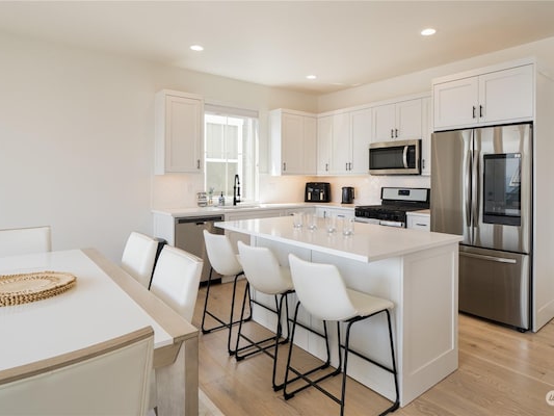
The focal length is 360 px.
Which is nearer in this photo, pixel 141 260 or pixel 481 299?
pixel 141 260

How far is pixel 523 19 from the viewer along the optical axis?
10.0ft

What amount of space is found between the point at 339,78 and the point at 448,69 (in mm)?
1378

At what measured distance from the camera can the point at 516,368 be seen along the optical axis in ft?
7.83

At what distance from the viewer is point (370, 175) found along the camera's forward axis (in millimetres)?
4944

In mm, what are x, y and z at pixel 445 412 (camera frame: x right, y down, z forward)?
(916, 1111, 1951)

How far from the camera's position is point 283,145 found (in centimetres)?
528

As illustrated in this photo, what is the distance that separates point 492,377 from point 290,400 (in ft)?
4.29

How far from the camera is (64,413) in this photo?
2.42ft

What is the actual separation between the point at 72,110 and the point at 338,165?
3.39 metres

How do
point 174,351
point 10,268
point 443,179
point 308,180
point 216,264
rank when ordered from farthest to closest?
1. point 308,180
2. point 443,179
3. point 216,264
4. point 10,268
5. point 174,351

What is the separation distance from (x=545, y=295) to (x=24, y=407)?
12.4 ft

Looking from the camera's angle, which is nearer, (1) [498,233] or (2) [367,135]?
(1) [498,233]

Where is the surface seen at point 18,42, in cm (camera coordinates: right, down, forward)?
(-250, -160, 359)

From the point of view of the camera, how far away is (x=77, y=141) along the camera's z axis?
3930 millimetres

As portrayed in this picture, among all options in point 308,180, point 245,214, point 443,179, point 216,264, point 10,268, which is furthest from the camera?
point 308,180

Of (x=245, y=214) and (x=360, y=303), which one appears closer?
(x=360, y=303)

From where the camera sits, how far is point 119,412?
2.75ft

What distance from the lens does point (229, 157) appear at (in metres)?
5.21

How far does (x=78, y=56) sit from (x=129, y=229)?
192cm

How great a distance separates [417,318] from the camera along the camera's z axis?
6.82 ft

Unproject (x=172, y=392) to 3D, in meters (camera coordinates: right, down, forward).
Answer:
(-0.35, 0.62, 1.23)

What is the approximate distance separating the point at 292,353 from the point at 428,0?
287 centimetres
